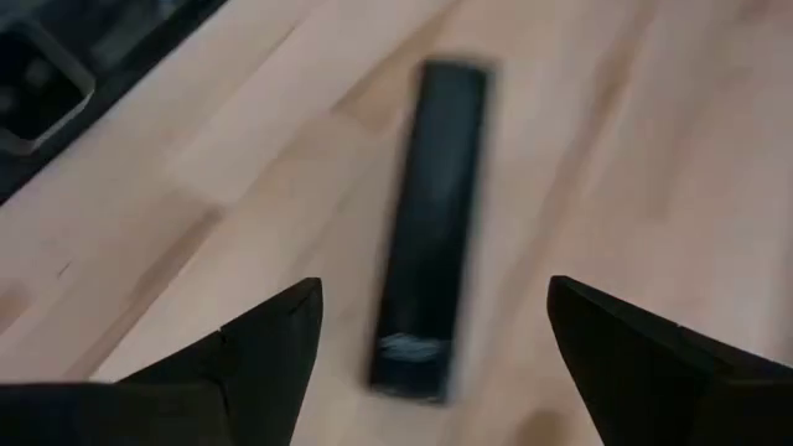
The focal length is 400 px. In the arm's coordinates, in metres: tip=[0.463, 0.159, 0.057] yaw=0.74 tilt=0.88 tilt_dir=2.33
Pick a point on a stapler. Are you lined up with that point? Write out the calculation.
Stapler: pixel (433, 224)
Spot straight below the gripper: (437, 314)
Error right in the picture ≈ -0.001 m
Error up in the picture ≈ 0.028 m
Picture right, in the arm's axes = (cos(yaw), sin(yaw)) = (cos(0.74), sin(0.74)) = (0.738, 0.674)
Picture up, in the arm's axes = (-sin(yaw), cos(yaw)) = (-0.674, 0.738)
Move = error right × picture right + error up × picture up = -0.001 × (0.738, 0.674) + 0.028 × (-0.674, 0.738) = (-0.020, 0.020) m
Goal = tip + move = (0.463, 0.159) + (-0.020, 0.020) = (0.443, 0.179) m
Length of the move = √((-0.020)² + 0.020²) = 0.028 m
Lined up (within 0.02 m)? 0.028 ≥ 0.02, so no
